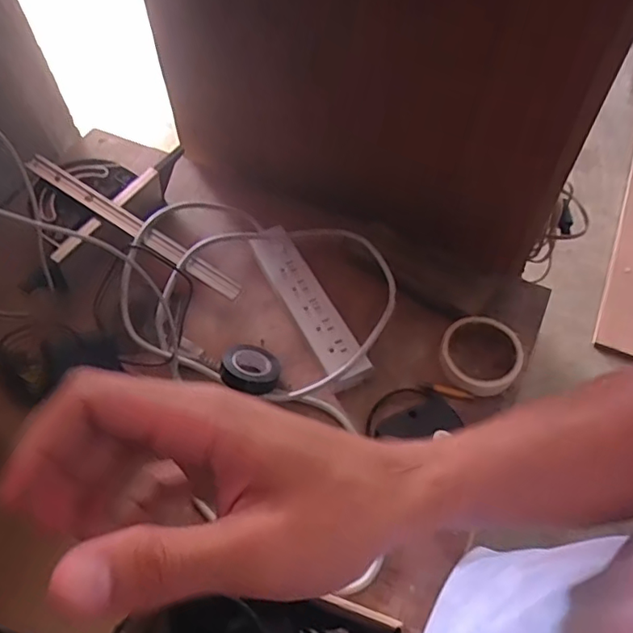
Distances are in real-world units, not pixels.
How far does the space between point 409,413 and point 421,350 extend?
110 millimetres

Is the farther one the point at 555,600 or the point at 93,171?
the point at 93,171

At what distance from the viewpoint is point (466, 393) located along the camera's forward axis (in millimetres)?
625

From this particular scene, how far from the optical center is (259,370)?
25.06 inches

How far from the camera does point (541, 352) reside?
160.3 cm

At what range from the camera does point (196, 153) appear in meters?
0.830

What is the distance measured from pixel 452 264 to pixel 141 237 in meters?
0.386

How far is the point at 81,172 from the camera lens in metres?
0.740

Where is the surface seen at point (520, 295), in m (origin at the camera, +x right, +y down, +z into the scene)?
(0.248, -0.026, 0.688)

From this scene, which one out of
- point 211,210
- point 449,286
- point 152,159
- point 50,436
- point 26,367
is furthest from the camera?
point 152,159

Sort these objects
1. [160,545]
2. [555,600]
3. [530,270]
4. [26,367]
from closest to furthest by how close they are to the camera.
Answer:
1. [160,545]
2. [555,600]
3. [26,367]
4. [530,270]

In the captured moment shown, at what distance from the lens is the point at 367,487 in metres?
0.205

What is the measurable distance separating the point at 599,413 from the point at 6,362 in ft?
1.938

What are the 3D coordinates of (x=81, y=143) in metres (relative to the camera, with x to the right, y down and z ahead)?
(-0.372, -0.275, 0.899)

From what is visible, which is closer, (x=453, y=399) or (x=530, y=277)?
(x=453, y=399)

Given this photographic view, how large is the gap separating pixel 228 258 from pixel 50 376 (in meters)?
0.262

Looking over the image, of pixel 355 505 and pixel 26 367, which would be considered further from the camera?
pixel 26 367

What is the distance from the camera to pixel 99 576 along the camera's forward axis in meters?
0.162

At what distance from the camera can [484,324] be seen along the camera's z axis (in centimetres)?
65.2

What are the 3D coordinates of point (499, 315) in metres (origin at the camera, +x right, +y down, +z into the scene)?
(0.218, -0.001, 0.676)

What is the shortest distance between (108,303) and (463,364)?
0.425 m

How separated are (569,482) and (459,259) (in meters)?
0.473

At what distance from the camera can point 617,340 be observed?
1.789 metres
